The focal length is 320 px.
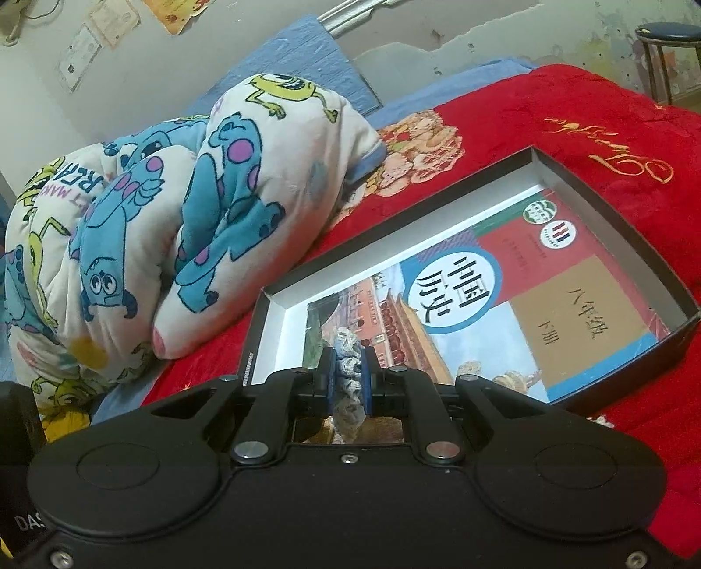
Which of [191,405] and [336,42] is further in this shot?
[336,42]

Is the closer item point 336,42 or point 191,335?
point 191,335

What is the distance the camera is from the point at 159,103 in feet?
3.13

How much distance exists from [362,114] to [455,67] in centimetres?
34.5

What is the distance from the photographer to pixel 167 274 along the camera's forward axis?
1.464ft

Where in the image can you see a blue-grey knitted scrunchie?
(348,363)

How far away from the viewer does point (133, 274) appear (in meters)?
0.39

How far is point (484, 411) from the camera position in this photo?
6.8cm

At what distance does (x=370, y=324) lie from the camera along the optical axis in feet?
0.86

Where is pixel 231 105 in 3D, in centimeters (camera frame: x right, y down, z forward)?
(-16.5, -23.9, 39.5)

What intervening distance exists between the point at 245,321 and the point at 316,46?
0.89 metres

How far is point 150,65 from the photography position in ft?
2.79

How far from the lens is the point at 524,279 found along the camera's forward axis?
0.658 ft

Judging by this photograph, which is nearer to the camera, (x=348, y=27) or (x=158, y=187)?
(x=158, y=187)

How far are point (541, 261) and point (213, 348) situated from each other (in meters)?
0.39

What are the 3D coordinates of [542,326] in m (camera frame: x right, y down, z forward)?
(0.116, 0.031, 0.170)

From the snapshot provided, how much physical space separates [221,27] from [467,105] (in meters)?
0.87

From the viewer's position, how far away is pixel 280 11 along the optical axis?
75.9 centimetres
